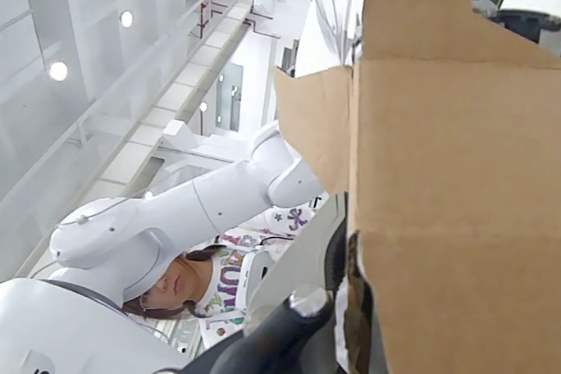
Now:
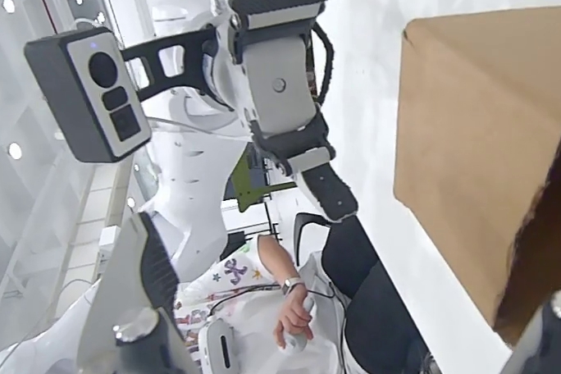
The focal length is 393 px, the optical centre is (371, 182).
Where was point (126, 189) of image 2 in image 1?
[205, 93]
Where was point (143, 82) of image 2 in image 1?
hidden
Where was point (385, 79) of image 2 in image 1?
out of view
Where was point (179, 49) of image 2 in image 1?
hidden
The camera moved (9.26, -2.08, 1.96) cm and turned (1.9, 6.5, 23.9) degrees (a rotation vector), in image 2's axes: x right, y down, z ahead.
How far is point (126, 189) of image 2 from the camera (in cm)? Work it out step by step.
In image 1: (205, 93)
Lens distortion: small
Without the rotation = (205, 93) rotated by (-1.9, -6.5, -23.9) degrees = (131, 190)
Parallax in x = 131 - 126 = 5 px, too small to triangulate
Depth ≈ 570.9 cm
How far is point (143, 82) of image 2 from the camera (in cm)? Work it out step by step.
In image 1: hidden, so can't triangulate
Depth ≈ 25.9 cm
